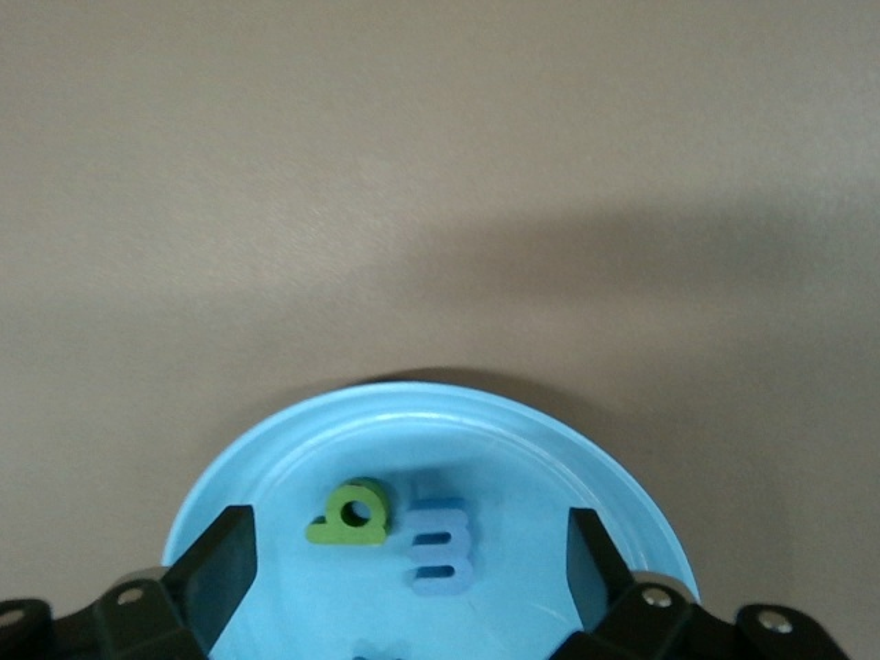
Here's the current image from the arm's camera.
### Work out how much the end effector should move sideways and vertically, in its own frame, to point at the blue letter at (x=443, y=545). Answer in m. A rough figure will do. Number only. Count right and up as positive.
(0.01, -0.02)

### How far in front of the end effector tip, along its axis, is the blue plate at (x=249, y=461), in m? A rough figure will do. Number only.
0.04

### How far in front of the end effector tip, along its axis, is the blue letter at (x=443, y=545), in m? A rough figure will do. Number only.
0.04

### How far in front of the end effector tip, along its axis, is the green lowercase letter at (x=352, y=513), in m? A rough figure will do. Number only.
0.04

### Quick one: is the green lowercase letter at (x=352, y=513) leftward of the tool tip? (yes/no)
Yes

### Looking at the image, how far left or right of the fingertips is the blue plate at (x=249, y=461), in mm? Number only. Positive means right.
-63

